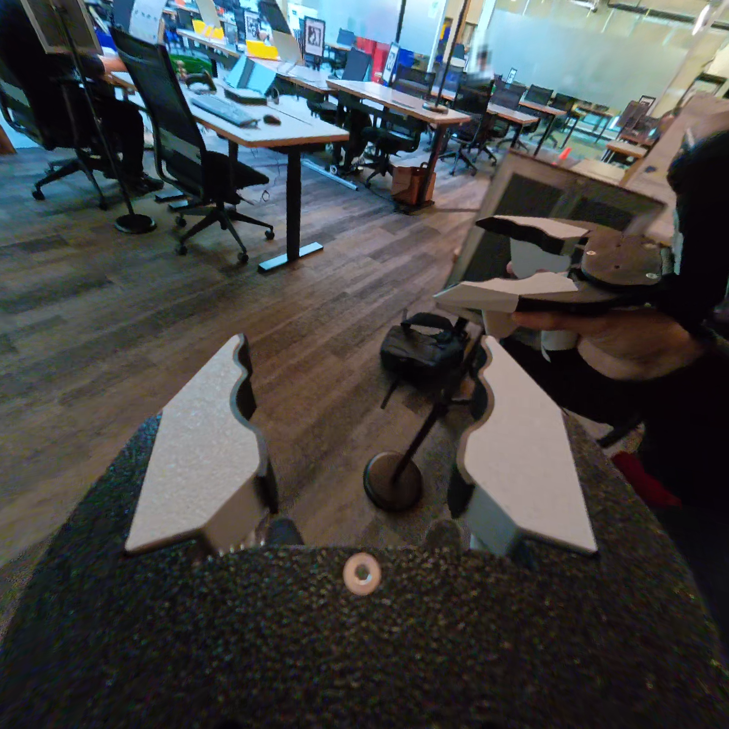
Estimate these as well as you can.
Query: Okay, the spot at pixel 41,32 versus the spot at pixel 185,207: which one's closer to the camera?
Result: The spot at pixel 41,32
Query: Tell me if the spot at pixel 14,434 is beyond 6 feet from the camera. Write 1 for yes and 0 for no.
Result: 0
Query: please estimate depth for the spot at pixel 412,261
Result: 8 feet
